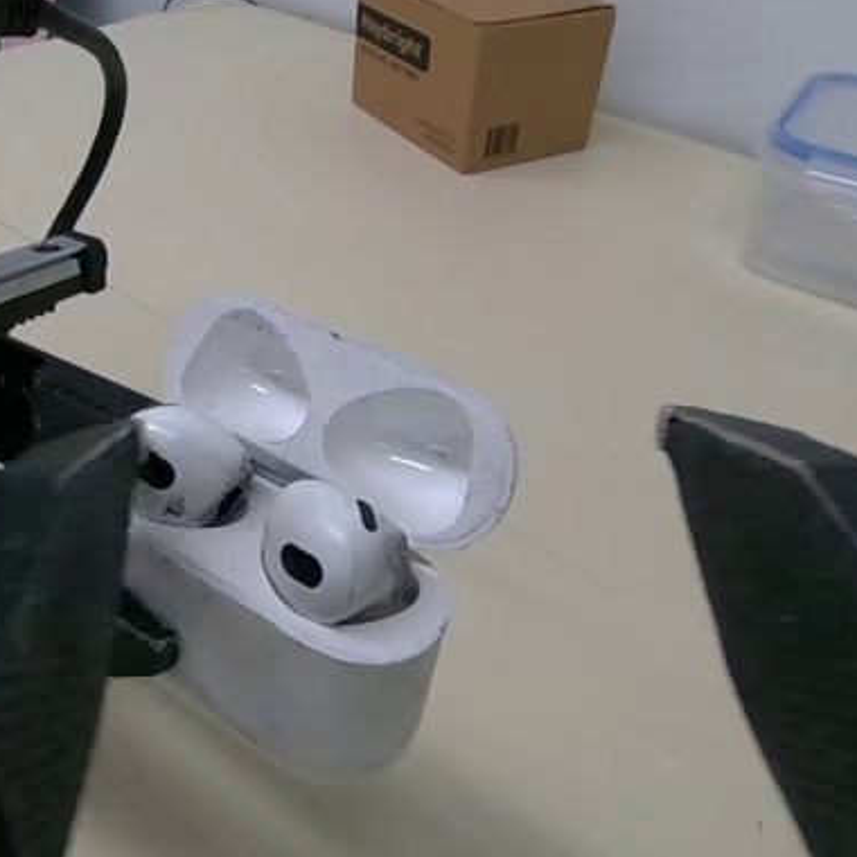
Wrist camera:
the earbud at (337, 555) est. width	1.9 centimetres.
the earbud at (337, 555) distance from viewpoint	9.8 centimetres.
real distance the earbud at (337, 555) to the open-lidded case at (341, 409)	2.2 centimetres.
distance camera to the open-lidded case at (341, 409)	11.4 centimetres.
